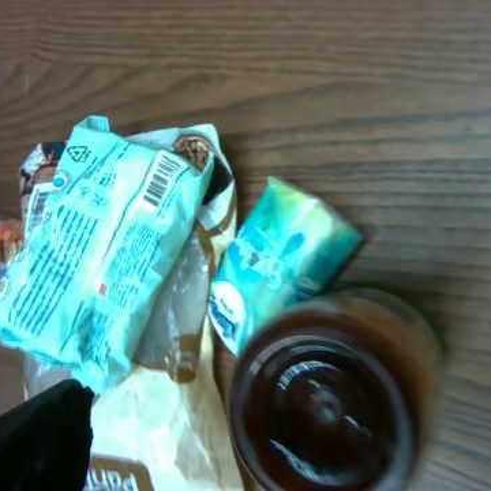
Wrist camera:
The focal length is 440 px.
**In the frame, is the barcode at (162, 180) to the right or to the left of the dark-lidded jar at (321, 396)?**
Left.

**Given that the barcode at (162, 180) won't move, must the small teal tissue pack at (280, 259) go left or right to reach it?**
Left.

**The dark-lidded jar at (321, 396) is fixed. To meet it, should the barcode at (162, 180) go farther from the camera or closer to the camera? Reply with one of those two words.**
Closer.

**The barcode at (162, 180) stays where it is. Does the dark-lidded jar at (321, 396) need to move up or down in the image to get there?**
Up.

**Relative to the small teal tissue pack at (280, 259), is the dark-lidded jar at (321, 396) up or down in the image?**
Down.

